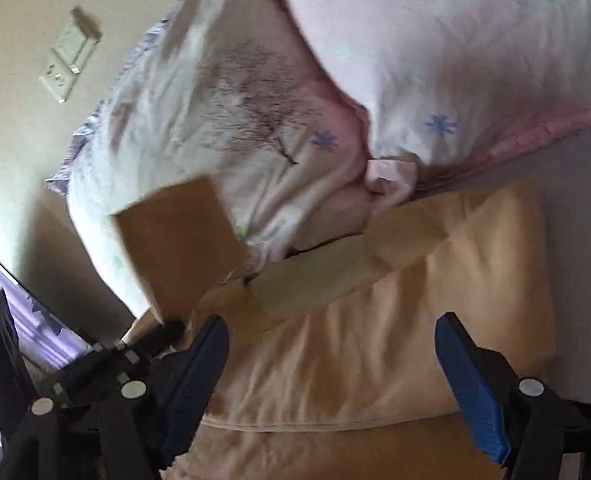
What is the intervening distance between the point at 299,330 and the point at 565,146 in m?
0.306

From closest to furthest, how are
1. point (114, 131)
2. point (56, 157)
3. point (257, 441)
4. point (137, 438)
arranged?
point (137, 438) < point (257, 441) < point (114, 131) < point (56, 157)

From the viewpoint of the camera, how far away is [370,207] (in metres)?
0.352

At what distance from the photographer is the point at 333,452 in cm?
20.5

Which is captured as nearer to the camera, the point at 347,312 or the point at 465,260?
the point at 465,260

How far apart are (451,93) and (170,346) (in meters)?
0.281

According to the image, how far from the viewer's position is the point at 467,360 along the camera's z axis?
0.083 meters

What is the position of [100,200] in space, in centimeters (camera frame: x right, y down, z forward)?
(-28.4, -5.5, 44.4)

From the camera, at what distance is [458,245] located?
24.2 cm

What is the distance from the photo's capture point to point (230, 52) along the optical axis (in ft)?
0.994

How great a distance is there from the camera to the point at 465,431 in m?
0.159

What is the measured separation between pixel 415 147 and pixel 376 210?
8.0 cm

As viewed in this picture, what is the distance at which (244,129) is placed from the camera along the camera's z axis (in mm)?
330

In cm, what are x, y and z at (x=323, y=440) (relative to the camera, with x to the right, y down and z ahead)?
(1.6, 14.3, 21.8)

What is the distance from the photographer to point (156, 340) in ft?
0.716

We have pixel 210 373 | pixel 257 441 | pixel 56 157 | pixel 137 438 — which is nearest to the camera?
pixel 137 438

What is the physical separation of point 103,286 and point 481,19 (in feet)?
3.403

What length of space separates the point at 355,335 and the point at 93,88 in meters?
0.573

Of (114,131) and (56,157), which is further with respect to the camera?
(56,157)

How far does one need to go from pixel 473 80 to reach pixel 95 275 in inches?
39.03

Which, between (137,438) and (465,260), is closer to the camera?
(137,438)

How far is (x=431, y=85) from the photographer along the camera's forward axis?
23.7cm

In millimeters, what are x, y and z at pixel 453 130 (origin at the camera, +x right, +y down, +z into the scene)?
(131, -92, 259)
